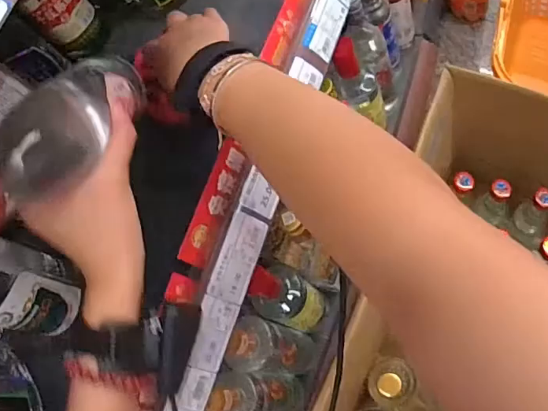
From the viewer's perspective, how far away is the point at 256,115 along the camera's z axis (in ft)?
0.948

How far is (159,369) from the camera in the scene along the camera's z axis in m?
0.329

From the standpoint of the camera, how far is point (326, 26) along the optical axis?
48.6cm

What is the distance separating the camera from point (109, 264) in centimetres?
29.8

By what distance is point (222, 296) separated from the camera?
418 mm

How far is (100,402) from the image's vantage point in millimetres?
278

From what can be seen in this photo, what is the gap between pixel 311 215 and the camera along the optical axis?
250 mm

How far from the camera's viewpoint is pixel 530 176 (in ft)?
2.282

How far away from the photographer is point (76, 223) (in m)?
0.296
